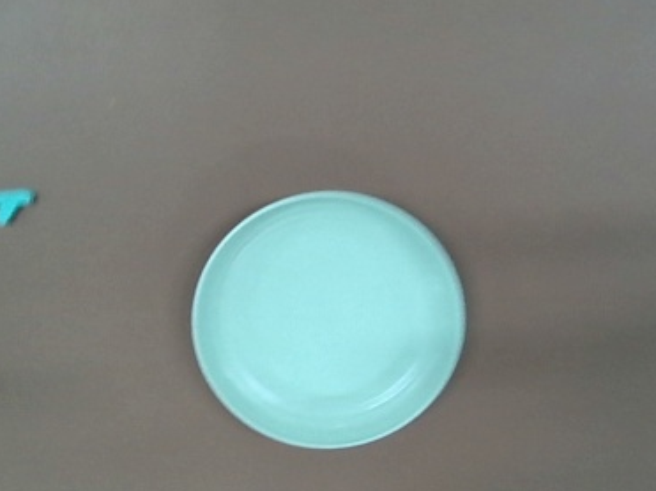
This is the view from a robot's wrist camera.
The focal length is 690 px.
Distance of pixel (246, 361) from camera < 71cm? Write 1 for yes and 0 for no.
1
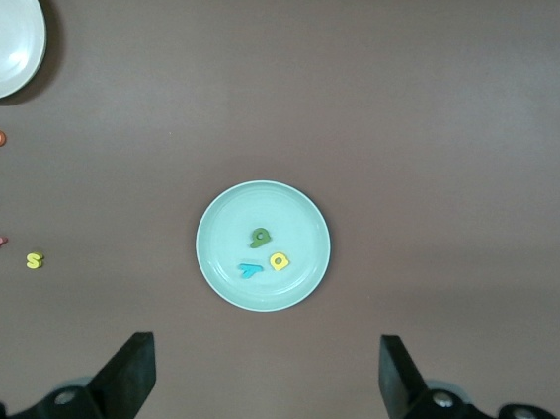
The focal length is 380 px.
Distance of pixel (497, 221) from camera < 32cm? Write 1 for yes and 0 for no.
0
